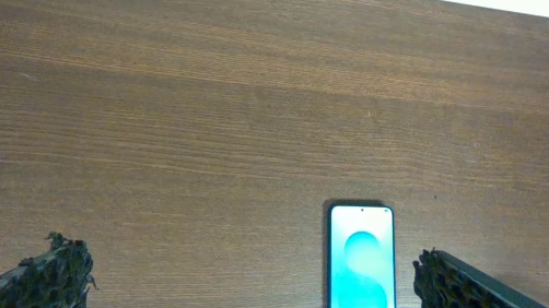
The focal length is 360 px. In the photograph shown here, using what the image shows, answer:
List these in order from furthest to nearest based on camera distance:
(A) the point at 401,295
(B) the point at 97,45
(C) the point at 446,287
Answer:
(A) the point at 401,295 → (B) the point at 97,45 → (C) the point at 446,287

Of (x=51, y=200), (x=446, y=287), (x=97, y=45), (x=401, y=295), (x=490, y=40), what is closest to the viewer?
(x=446, y=287)

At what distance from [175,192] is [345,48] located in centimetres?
26.8

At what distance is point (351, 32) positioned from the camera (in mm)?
448

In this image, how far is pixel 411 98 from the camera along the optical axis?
1.486ft

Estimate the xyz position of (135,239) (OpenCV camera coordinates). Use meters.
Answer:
(-0.142, 0.087, 0.357)

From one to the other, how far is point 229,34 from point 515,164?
40.4 cm

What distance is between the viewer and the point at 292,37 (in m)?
0.429

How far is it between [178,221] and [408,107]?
30.8 cm

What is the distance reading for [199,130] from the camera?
0.388 m

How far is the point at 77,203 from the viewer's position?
349 mm

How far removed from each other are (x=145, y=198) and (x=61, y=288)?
292 millimetres

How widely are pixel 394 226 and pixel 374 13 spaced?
0.270 m

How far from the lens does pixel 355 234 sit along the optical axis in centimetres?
40.1

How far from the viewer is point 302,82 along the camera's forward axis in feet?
1.389

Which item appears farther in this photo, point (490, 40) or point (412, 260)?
point (490, 40)

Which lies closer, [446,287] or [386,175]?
[446,287]

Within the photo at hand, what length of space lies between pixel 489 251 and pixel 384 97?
0.227 metres

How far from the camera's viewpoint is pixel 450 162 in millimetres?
451

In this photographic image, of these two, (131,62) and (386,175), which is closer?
(131,62)

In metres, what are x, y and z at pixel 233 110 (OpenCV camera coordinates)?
(-0.047, -0.049, 0.400)

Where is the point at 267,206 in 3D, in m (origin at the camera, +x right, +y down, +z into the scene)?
(-0.008, 0.058, 0.392)

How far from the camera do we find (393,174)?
432mm
